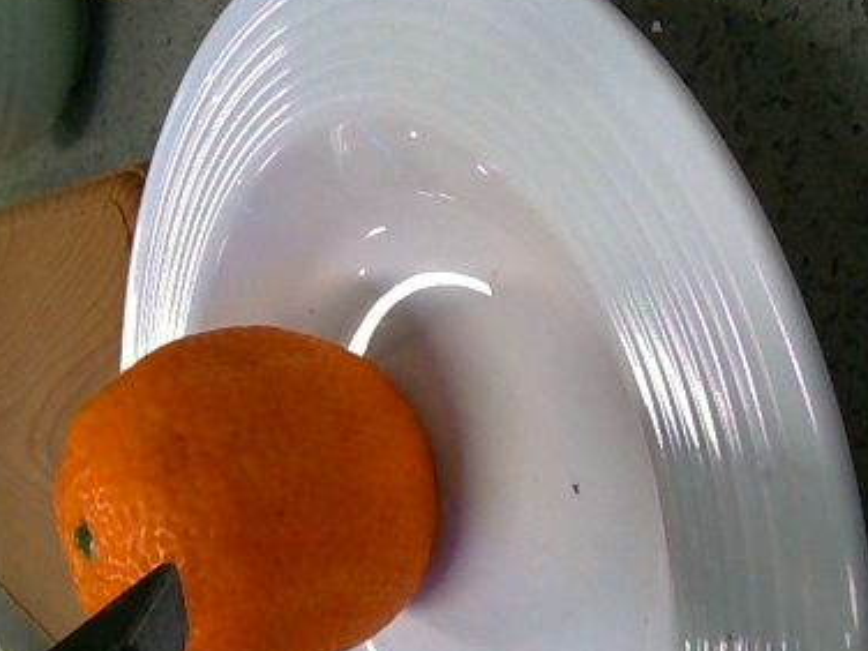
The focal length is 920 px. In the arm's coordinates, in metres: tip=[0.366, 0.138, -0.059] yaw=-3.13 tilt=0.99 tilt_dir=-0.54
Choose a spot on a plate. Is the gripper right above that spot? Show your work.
Plate: pixel (654, 349)
Spot straight below the gripper: (680, 558)
Offset right in the picture ≈ -0.004 m
Offset up in the picture ≈ 0.025 m
Picture right, in the arm's axes = (cos(yaw), sin(yaw)) = (cos(-3.13), sin(-3.13)) = (-1.000, -0.012)
Picture up, in the arm's axes = (-sin(yaw), cos(yaw)) = (0.012, -1.000)
Move = offset right × picture right + offset up × picture up = -0.004 × (-1.000, -0.012) + 0.025 × (0.012, -1.000) = (0.004, -0.025) m
Goal = tip + move = (0.366, 0.138) + (0.004, -0.025) = (0.370, 0.113) m
Distance to move = √(0.004² + (-0.025)²) = 0.025 m
Lined up (within 0.02 m)? 0.025 ≥ 0.02, so no
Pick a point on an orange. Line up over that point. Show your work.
Orange: pixel (250, 513)
Spot straight below the gripper: (680, 558)
Offset right in the picture ≈ -0.073 m
Offset up in the picture ≈ -0.005 m, ignoring height (the point only appears above the landing spot because of the viewpoint)
Picture right, in the arm's axes = (cos(yaw), sin(yaw)) = (cos(-3.13), sin(-3.13)) = (-1.000, -0.012)
Picture up, in the arm's axes = (-sin(yaw), cos(yaw)) = (0.012, -1.000)
Move = offset right × picture right + offset up × picture up = -0.073 × (-1.000, -0.012) + (-0.005) × (0.012, -1.000) = (0.073, 0.006) m
Goal = tip + move = (0.366, 0.138) + (0.073, 0.006) = (0.439, 0.144) m
Distance to move = √(0.073² + 0.006²) = 0.073 m
Already lined up (within 0.02 m)? 0.073 ≥ 0.02, so no
